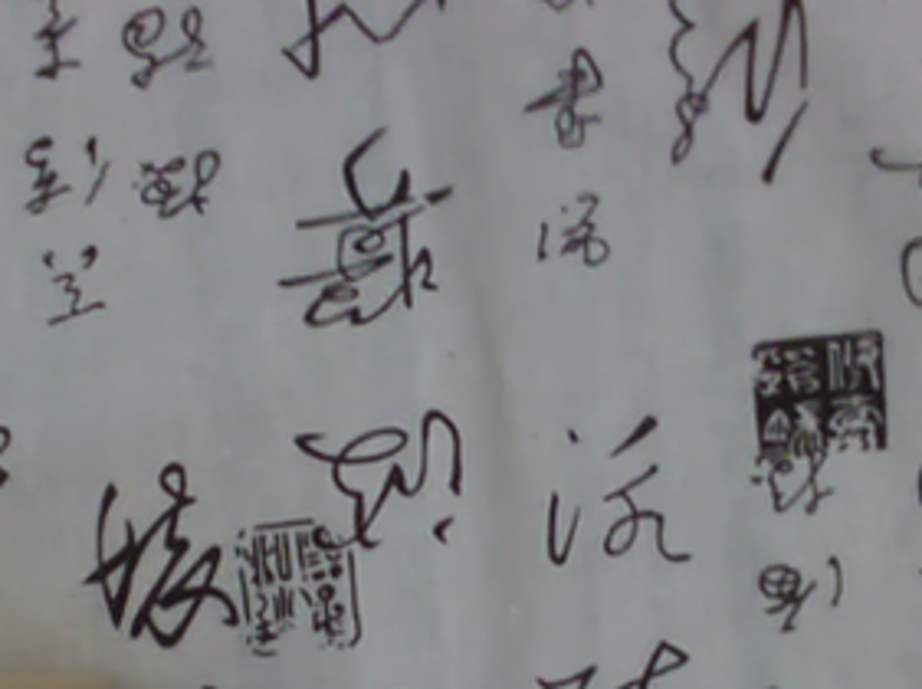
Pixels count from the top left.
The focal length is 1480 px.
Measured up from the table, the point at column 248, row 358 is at 0.0 centimeters.
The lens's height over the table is 35.1 centimeters.
